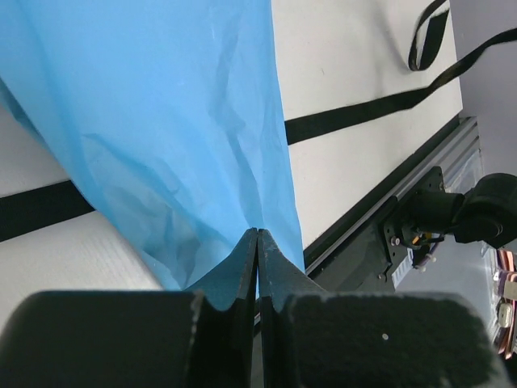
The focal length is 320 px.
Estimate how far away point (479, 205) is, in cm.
39.5
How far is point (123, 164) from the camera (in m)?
0.223
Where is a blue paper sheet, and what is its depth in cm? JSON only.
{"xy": [151, 96], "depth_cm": 23.2}
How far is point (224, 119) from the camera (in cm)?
27.6
